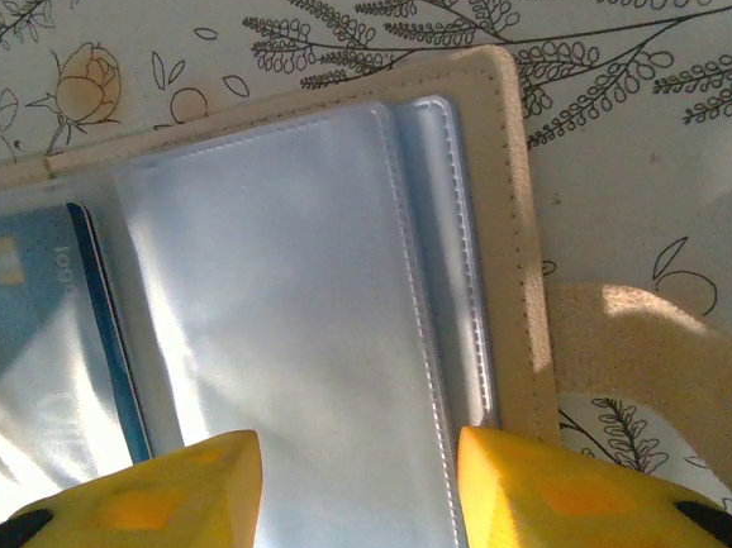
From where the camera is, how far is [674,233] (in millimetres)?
84

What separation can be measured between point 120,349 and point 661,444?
0.374 ft

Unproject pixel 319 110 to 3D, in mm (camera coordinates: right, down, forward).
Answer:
(-9, -31, 93)

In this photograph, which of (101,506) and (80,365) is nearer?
(101,506)

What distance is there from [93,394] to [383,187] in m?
0.087

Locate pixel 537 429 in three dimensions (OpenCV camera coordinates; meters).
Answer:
(0.033, 0.030, 0.096)

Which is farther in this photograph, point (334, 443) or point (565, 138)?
point (334, 443)

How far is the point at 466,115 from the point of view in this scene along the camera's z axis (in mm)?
88

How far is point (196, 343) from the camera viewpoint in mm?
108

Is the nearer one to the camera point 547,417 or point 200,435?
point 547,417

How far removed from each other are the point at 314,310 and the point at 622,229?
5.8 cm

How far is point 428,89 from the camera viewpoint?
8.9 cm

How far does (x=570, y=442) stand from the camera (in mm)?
96

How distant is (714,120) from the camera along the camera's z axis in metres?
0.079

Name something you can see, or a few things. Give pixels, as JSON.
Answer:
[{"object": "empty clear sleeve", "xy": [289, 319]}]

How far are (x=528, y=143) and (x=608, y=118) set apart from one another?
0.013 m

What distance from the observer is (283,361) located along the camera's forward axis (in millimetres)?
103

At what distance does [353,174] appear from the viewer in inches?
3.62
